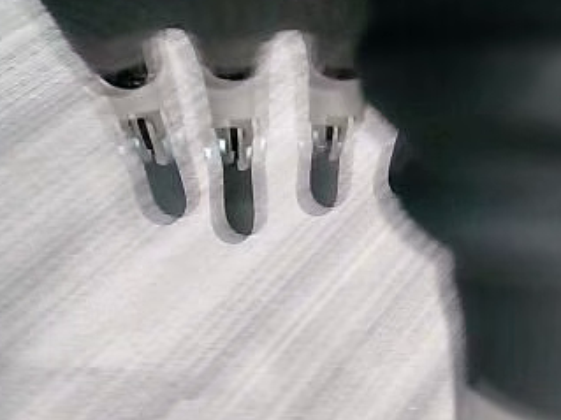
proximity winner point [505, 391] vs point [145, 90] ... point [505, 391]
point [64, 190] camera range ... 55.4 centimetres
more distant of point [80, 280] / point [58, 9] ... point [80, 280]
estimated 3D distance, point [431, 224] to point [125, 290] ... 51.3 centimetres
